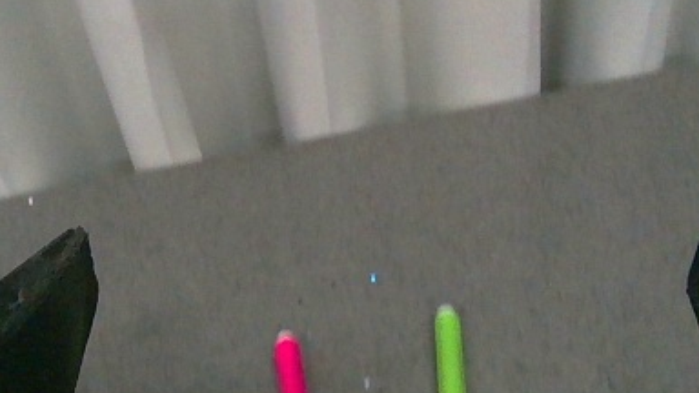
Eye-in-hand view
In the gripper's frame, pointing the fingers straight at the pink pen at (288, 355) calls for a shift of 0.027m to the left and 0.288m down.
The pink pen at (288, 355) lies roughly 0.365m from the fingertips.
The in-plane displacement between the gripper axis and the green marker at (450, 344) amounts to 0.069m to the right and 0.273m down.
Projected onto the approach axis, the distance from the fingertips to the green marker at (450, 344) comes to 0.219m.
